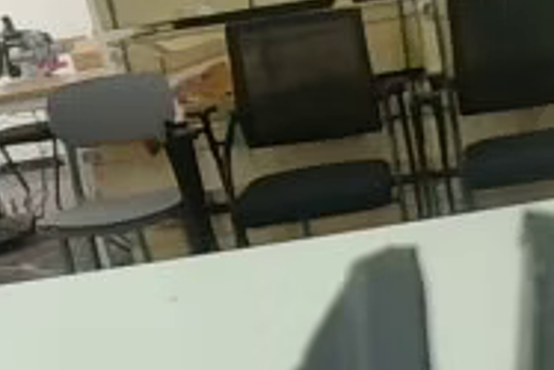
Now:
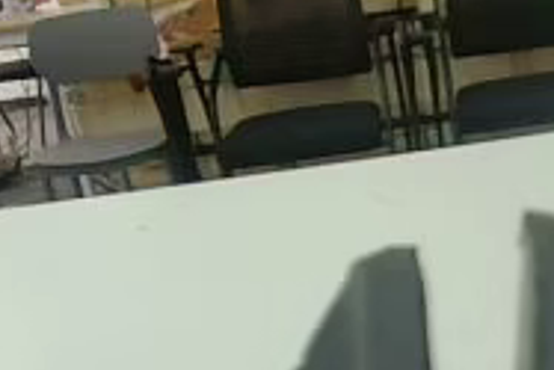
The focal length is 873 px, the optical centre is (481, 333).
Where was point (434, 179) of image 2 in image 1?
[454, 246]
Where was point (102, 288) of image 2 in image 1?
[139, 360]
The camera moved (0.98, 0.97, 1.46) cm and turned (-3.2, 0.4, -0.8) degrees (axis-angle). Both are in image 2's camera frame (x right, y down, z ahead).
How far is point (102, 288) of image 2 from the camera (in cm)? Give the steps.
Same point in image 1: (139, 360)
Lens distortion: small
Corrected for the turn = (139, 360) rotated by (3.2, -0.4, 0.8) degrees = (132, 306)
Parallax in x = 132 − 102 = 30 px
Pixels from centre = 132 − 481 = -349 px
Depth = (focal length × move right − pixels from centre × move ahead) ÷ parallax = (873 × 0.98 − (-349) × 1.46) ÷ 30 = (855.54 − (-509.54)) ÷ 30 = 1365.08 ÷ 30 = 45.5 cm
